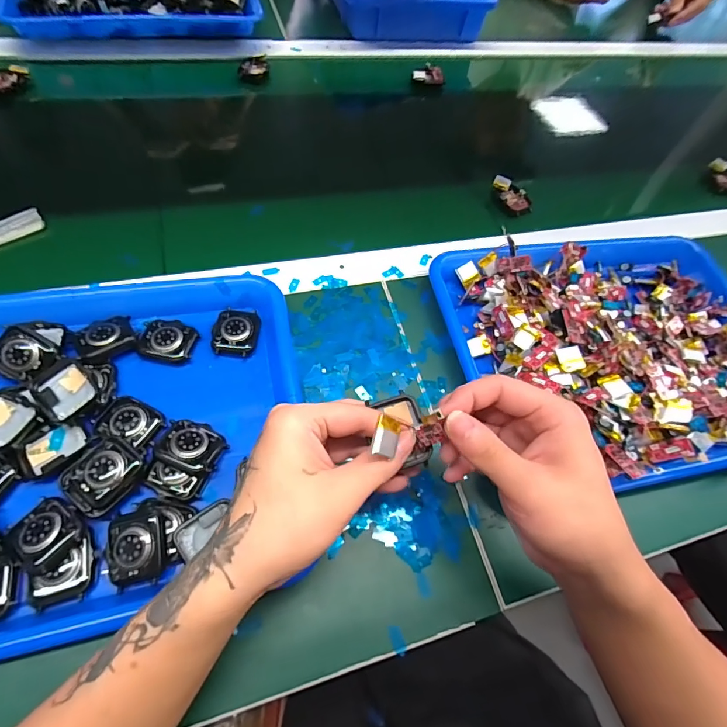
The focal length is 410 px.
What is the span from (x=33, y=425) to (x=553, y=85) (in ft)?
4.755

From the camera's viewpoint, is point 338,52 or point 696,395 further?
point 338,52

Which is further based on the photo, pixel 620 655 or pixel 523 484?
pixel 620 655

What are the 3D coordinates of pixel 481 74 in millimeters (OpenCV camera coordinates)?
(317, -778, 1108)

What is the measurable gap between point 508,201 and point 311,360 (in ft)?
1.056

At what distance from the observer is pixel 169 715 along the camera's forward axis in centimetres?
20.8

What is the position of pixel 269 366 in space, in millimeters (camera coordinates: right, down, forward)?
(-81, 3, 353)

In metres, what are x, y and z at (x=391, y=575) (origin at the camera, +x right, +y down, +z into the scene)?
(0.020, 0.152, 0.295)

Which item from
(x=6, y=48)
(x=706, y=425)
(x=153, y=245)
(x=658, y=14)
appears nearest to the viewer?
(x=706, y=425)

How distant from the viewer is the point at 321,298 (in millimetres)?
400

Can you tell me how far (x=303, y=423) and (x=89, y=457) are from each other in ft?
0.561

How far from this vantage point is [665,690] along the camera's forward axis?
9.67 inches

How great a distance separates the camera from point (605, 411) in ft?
1.107

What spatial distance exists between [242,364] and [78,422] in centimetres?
12.5

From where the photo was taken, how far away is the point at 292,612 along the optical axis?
0.275 meters

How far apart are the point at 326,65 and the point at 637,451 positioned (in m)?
0.754

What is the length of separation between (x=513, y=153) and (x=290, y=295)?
1.139 m

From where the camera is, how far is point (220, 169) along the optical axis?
3.343 ft

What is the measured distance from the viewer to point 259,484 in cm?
21.1

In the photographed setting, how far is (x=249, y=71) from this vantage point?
0.566 meters

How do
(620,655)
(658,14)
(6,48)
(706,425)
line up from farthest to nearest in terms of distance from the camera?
1. (658,14)
2. (6,48)
3. (706,425)
4. (620,655)

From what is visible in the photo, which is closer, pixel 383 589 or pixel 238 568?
pixel 238 568

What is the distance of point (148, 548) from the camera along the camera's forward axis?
0.863 ft
